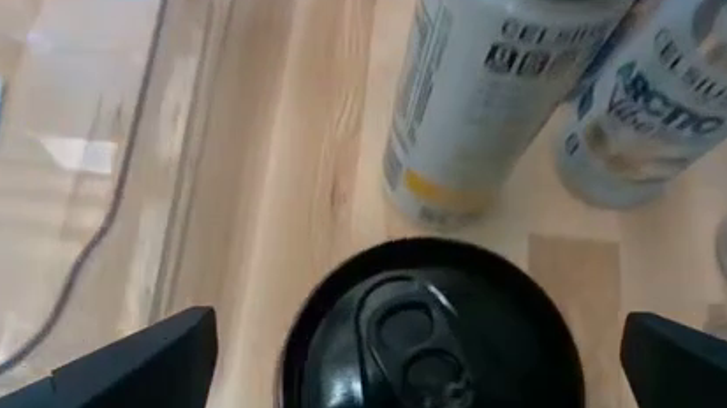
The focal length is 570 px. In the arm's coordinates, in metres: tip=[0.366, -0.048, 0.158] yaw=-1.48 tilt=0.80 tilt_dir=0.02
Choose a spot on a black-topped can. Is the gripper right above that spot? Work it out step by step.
Black-topped can: at (430, 378)
Going straight down, the gripper lands at: (413, 355)
Error right in the image ≈ 0.004 m
Error up in the image ≈ -0.005 m
Image right, in the arm's axes = (cos(yaw), sin(yaw)) = (cos(-1.48), sin(-1.48)) = (0.091, -0.996)
Image up, in the arm's axes = (-sin(yaw), cos(yaw)) = (0.996, 0.091)
Move = error right * image right + error up * image up = 0.004 * (0.091, -0.996) + (-0.005) * (0.996, 0.091) = (-0.005, -0.004) m
New position = tip + move = (0.366, -0.048) + (-0.005, -0.004) = (0.361, -0.052) m
Distance to move = sqrt((-0.005)^2 + (-0.004)^2) = 0.006 m
Lined up (within 0.02 m)? 0.006 < 0.02, so yes
